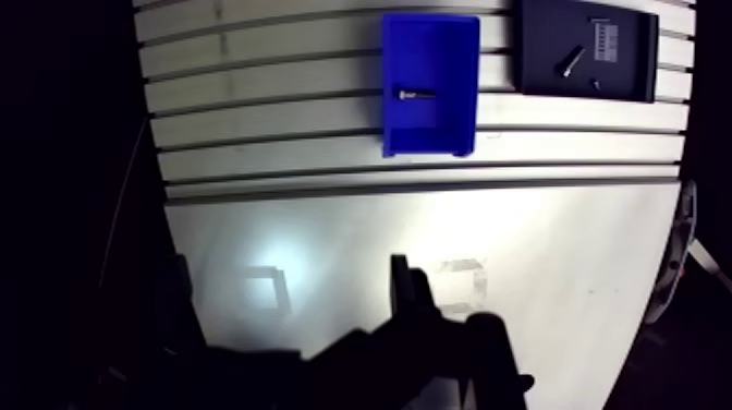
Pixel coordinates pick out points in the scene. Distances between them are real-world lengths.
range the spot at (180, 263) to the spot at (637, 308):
0.76 meters.
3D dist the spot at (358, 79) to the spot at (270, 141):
0.14 meters.
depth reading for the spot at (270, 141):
0.53 meters.
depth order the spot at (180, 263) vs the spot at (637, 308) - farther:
The spot at (637, 308).
